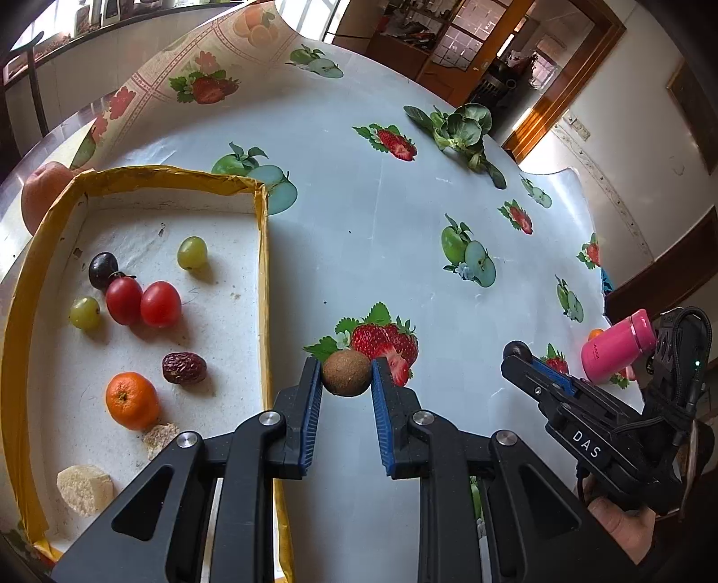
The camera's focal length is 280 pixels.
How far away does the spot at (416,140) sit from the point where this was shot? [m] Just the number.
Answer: 0.344
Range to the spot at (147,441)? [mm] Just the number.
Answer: 113
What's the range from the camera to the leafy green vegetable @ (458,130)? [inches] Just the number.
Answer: 14.8
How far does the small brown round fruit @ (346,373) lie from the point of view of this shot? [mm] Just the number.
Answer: 107
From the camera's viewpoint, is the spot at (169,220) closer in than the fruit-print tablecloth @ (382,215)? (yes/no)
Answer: yes
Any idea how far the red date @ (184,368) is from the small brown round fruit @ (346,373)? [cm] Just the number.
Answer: 10.6
